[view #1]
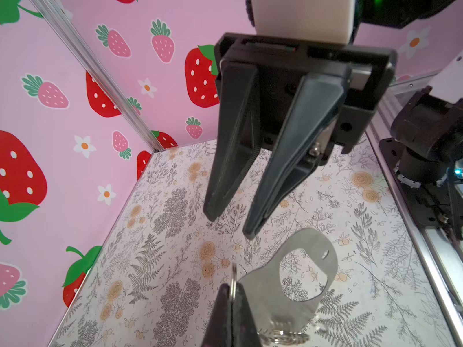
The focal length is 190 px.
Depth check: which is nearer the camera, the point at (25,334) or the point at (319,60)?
point at (319,60)
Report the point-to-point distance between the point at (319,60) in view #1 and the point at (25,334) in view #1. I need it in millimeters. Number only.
693
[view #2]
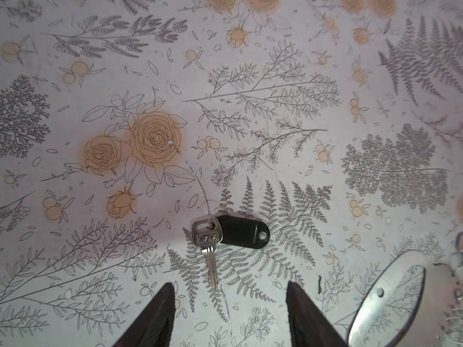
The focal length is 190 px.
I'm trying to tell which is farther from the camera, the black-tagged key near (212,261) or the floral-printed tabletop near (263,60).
floral-printed tabletop
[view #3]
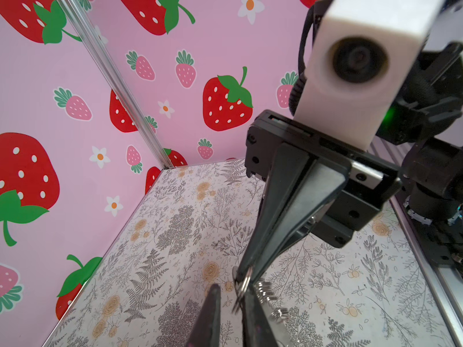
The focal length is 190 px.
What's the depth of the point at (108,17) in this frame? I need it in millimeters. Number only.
566
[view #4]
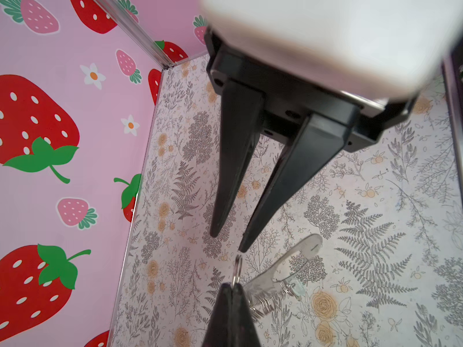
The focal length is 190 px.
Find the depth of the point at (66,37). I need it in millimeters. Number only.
502
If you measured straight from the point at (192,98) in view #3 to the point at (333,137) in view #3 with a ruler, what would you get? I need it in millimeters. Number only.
600
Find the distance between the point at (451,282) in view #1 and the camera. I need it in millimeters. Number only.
260
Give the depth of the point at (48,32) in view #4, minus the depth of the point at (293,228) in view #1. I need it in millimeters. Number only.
86
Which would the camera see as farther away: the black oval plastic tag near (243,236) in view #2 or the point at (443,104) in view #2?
point at (443,104) in view #2
